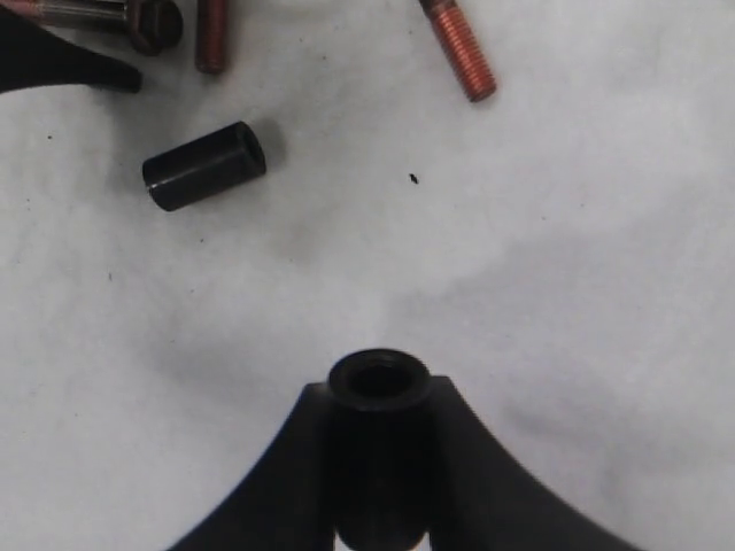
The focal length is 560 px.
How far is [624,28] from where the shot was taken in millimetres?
158

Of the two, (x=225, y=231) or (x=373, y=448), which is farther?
(x=225, y=231)

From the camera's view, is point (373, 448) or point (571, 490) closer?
point (373, 448)

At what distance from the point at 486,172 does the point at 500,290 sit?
1.39 inches

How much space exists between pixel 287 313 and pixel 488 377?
65mm

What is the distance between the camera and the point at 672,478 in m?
0.161

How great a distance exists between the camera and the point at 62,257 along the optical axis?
0.191 meters

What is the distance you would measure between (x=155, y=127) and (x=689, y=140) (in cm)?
16.0

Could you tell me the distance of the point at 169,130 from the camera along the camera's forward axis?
18.3cm

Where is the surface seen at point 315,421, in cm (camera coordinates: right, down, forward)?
(-1.0, 2.9, 9.7)

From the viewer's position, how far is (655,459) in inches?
6.35

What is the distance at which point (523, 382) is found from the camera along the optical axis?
16.8 centimetres

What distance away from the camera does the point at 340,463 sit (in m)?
0.103

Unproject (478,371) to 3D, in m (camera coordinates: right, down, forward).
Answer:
(0.032, 0.036, 0.170)

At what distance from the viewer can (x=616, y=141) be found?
16.0 centimetres

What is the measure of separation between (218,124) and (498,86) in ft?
0.288
